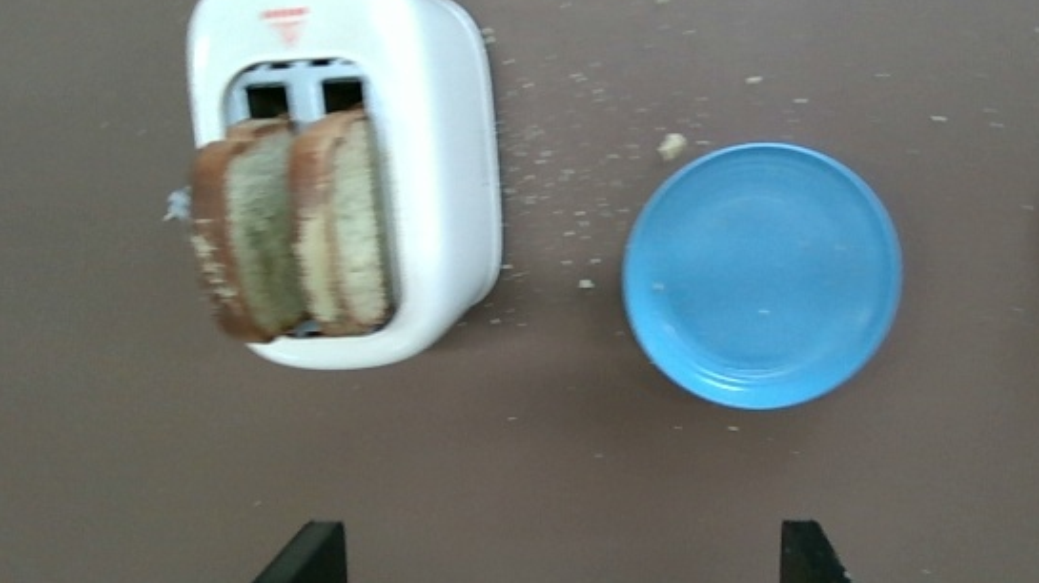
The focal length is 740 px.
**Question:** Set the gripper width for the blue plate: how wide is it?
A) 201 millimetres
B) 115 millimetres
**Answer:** A) 201 millimetres

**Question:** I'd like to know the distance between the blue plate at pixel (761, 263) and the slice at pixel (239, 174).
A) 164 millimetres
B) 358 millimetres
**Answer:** B) 358 millimetres

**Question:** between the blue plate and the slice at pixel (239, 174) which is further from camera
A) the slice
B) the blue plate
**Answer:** B) the blue plate

